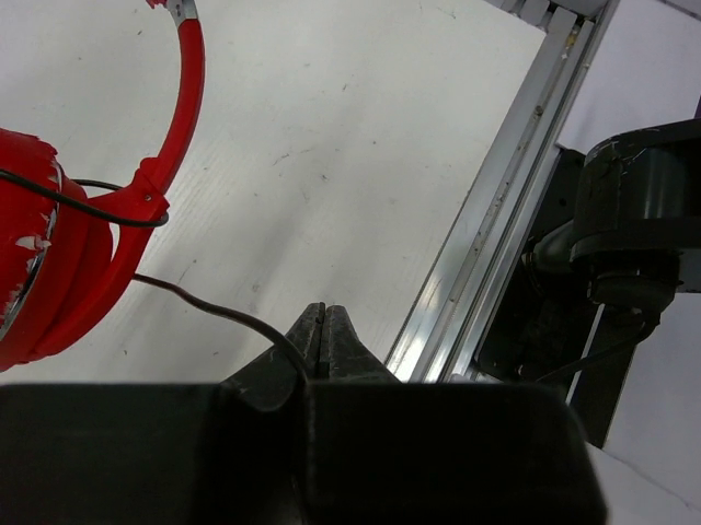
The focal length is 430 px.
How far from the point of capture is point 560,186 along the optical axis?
34.7 centimetres

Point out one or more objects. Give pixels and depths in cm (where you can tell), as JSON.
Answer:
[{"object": "red cup", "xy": [44, 264], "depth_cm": 14.4}, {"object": "thin black cable", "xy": [225, 315]}]

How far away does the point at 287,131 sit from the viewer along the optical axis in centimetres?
34.3

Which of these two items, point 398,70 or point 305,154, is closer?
point 305,154

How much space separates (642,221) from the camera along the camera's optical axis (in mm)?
197

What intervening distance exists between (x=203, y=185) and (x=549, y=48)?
34.1 centimetres

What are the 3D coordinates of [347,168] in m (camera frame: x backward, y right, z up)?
(-0.340, 0.004, 0.077)

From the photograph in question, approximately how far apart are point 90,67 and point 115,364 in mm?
237

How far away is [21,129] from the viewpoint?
0.324m

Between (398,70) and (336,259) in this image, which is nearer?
(336,259)

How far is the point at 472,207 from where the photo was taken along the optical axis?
0.349 meters

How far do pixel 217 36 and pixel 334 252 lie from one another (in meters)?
0.210

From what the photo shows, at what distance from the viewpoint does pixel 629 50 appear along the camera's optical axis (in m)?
0.389

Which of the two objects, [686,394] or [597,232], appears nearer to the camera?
[597,232]

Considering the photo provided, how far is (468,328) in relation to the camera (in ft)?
1.058

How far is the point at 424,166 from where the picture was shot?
347 millimetres

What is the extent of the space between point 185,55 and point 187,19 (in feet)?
0.042

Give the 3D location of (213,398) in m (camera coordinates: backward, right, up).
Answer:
(-0.035, -0.011, -0.011)
